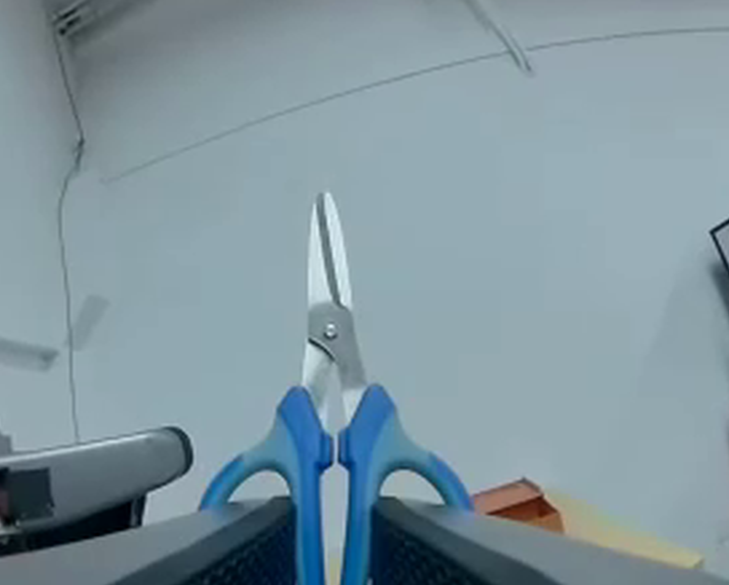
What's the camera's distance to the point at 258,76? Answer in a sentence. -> The point at 258,76 sits 1.464 metres from the camera.
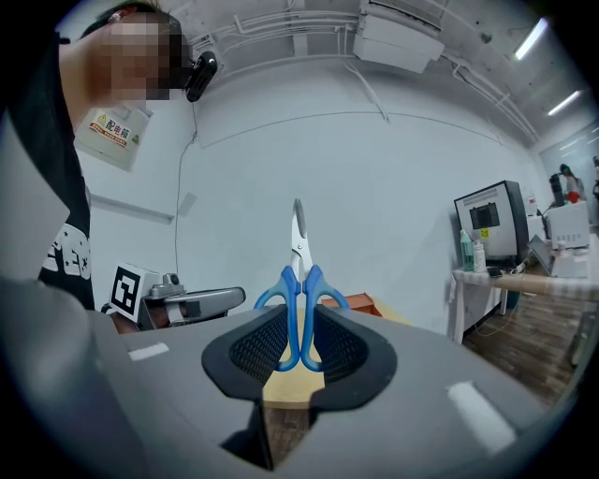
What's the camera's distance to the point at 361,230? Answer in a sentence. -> The point at 361,230 sits 0.847 metres from the camera.
